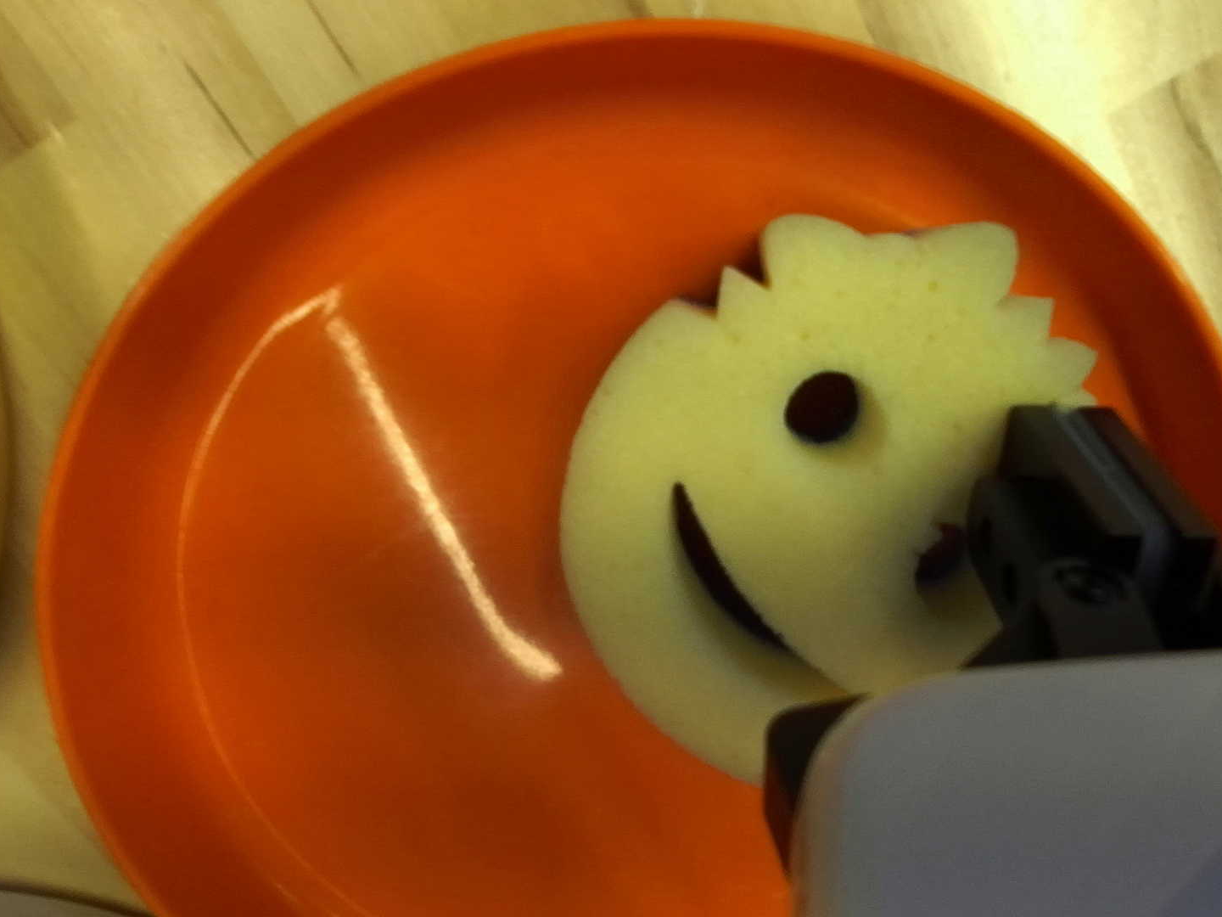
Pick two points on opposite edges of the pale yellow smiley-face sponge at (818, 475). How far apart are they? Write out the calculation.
Real span ≈ 9.9 cm
Opposite edges: (588, 634), (1051, 316)
Span in the image = √((1051 − 588)² + (634 − 316)²) = 562 px
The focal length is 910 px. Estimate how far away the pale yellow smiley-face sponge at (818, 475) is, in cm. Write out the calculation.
Distance = focal length × real span / span in the image = 910 × 9.9 / 562 = 16.0 cm
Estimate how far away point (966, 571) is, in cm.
16.7
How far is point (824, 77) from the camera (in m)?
0.159
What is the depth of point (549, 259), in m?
0.183
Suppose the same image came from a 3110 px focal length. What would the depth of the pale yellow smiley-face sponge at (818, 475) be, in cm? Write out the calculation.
Distance = focal length × real span / span in the image = 3110 × 9.9 / 562 = 54.8 cm
